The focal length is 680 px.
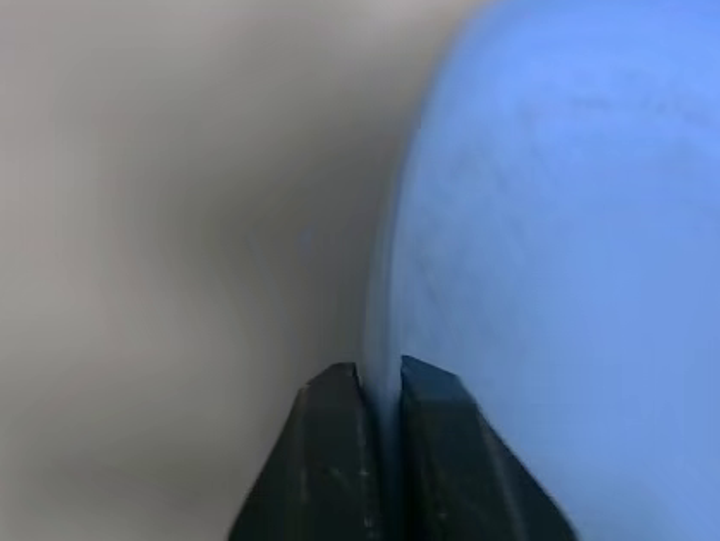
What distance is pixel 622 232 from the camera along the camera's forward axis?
0.15m

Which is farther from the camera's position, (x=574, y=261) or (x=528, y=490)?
(x=574, y=261)

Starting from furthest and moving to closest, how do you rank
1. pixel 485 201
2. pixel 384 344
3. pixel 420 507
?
pixel 485 201 > pixel 384 344 > pixel 420 507

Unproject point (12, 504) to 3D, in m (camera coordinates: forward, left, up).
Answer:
(0.099, 0.054, -0.036)

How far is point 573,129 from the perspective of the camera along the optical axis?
0.15 metres

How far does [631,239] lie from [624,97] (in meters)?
0.03

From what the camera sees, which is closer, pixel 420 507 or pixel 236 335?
pixel 420 507

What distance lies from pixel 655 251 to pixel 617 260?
0.041ft

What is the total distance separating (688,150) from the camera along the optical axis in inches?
6.44

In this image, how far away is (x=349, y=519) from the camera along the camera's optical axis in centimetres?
6.2

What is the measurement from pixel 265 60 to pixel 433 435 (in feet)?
0.35

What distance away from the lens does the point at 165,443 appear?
0.11 meters

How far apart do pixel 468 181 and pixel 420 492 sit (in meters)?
0.08

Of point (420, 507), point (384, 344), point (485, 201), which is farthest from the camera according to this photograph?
point (485, 201)

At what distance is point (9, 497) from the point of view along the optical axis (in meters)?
0.10

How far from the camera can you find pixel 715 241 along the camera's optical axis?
0.527ft

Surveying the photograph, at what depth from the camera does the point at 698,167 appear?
0.16 metres

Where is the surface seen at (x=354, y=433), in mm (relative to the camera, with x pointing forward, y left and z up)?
(71, 1, -17)

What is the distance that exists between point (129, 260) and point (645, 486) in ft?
0.34

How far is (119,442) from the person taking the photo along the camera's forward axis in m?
0.11

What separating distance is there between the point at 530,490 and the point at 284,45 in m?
0.12

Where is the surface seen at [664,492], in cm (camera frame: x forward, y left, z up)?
(12.5, -5.6, -4.1)
